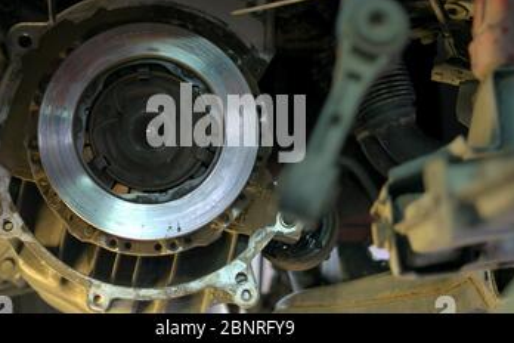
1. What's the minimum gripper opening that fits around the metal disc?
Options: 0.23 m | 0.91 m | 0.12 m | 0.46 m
0.23 m
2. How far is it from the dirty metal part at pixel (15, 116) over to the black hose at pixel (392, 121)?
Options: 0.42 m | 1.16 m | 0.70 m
0.42 m
